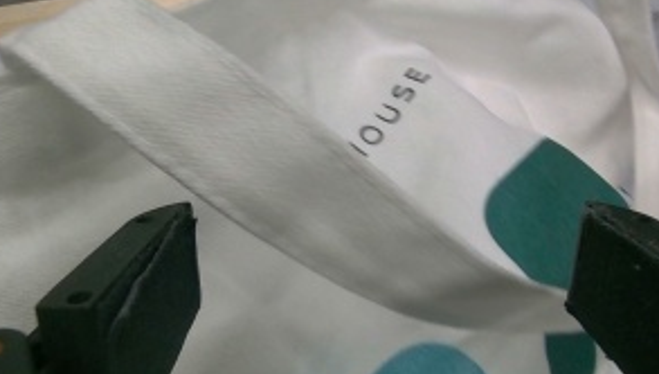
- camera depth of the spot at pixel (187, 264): 3.5 inches
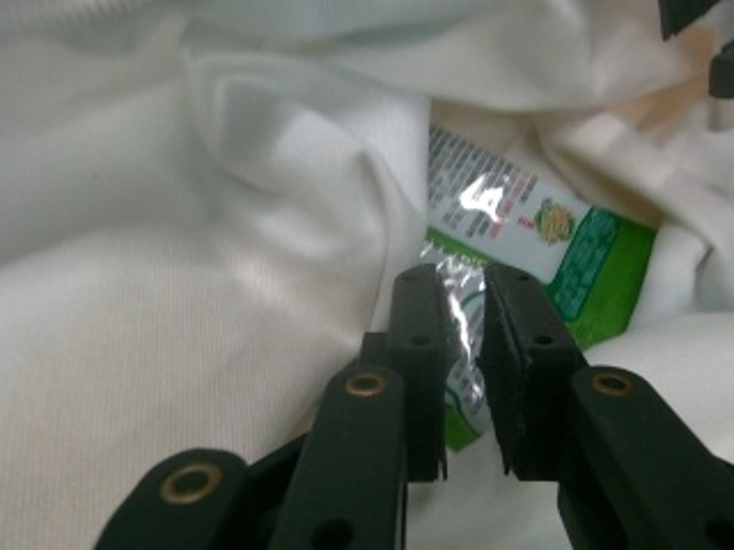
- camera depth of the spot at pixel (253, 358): 4.1 inches
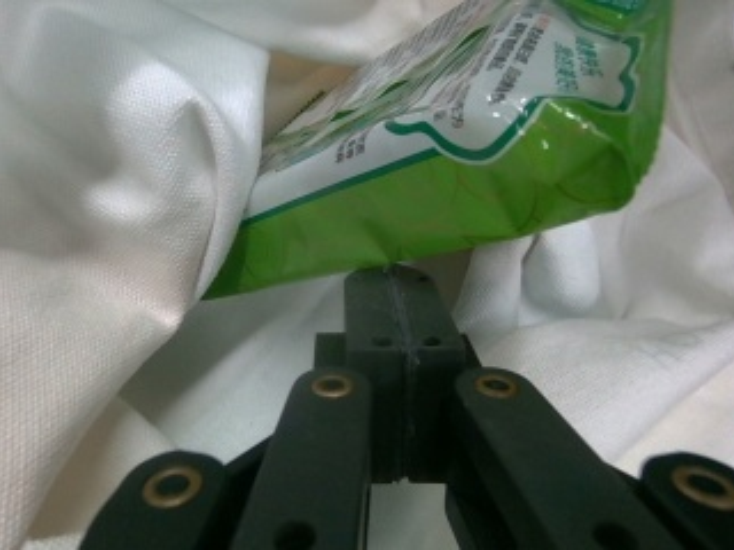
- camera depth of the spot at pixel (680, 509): 2.2 inches
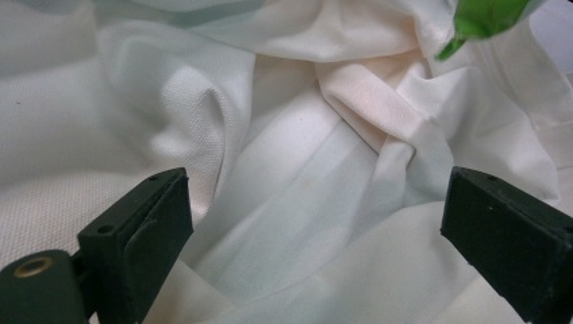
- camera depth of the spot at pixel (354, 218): 6.5 inches
